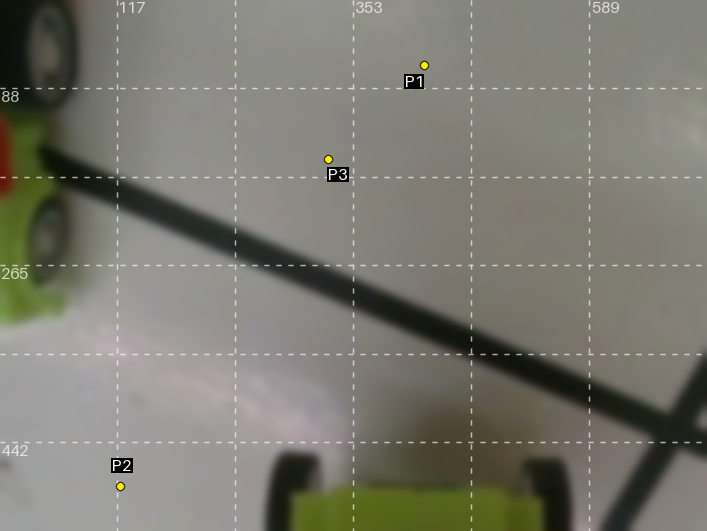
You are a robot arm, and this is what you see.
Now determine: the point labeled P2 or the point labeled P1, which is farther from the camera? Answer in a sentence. Of the point labeled P2 and the point labeled P1, the camera is farther from the point labeled P2.
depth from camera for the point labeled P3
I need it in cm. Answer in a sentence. Measured from the camera, the point labeled P3 is 11.4 cm away.
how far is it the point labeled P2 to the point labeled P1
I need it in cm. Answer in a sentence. The distance of the point labeled P2 from the point labeled P1 is about 7.5 cm.
